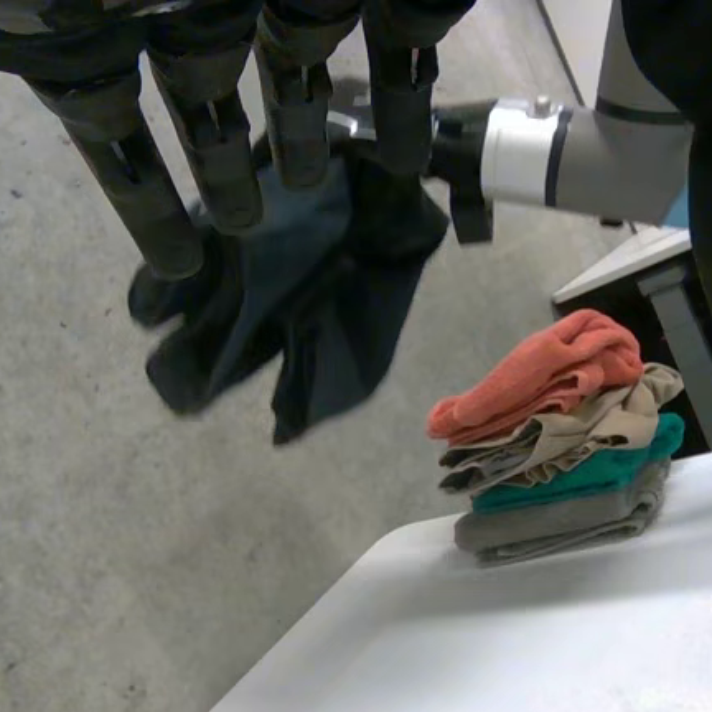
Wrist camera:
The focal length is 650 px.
Give me the width of the orange towel located at column 587, row 353, please. 2.7 inches
Let me know the depth of the orange towel located at column 587, row 353. 25.1 inches
I need the length of the orange towel located at column 587, row 353. 9.3 inches
Quick one: depth of the green towel located at column 608, row 470? 23.8 inches
